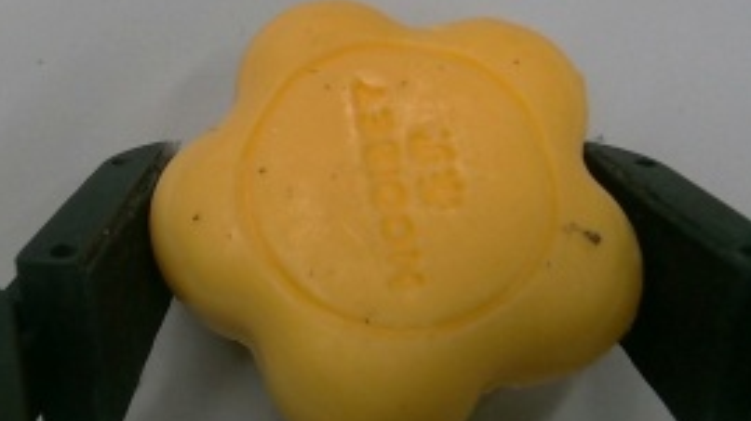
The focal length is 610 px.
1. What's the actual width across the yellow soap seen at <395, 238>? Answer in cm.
5.5 centimeters
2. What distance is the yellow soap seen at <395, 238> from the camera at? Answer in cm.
6.7 centimeters
